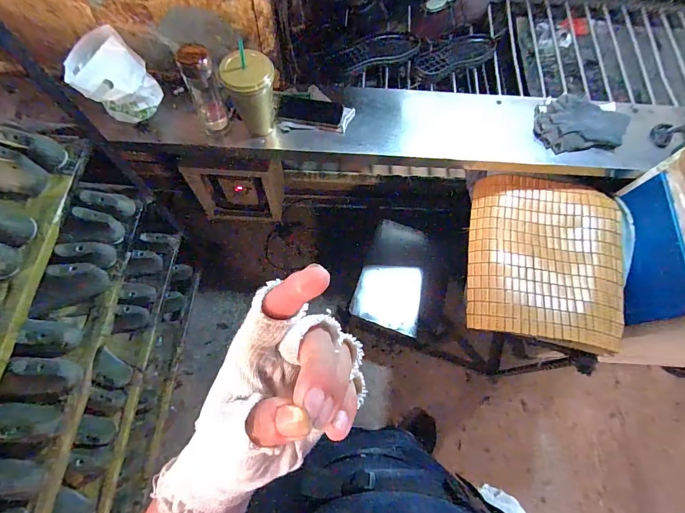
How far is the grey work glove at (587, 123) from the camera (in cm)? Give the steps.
Opposite edges: (533, 126), (630, 118)
True span ≈ 25.0 cm
Span in the image = √((630 - 533)² + (126 - 118)²) = 97 px
Focal length ≈ 360 px
Distance = focal length · true span / span in the image = 360 · 25.0 / 97 = 92.8 cm
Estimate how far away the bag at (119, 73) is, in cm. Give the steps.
Opposite edges: (76, 42), (151, 116)
True span ≈ 24.1 cm
Span in the image = √((151 - 76)² + (116 - 42)²) = 105 px
Distance = focal length · true span / span in the image = 360 · 24.1 / 105 = 82.6 cm
